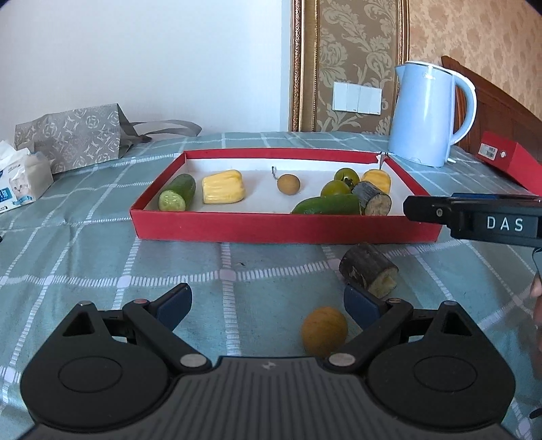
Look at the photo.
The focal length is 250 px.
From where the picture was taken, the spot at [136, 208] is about 22 cm away.
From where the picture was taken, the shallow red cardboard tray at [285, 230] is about 22 cm away.
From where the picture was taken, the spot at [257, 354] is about 14 cm away.
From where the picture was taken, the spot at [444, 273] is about 19 cm away.
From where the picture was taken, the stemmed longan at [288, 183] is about 30 cm away.
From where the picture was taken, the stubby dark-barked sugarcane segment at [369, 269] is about 16 cm away.
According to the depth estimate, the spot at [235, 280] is 19 cm from the camera.
